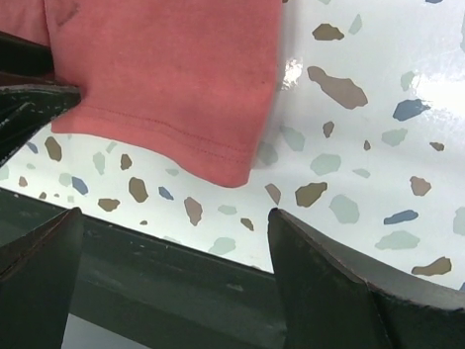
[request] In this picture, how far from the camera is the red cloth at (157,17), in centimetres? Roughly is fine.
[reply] About 20 cm from the camera.
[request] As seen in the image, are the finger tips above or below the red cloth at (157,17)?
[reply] The finger tips appear below the red cloth at (157,17) in the image.
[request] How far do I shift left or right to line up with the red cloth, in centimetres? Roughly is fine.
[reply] Approximately 1 cm left.
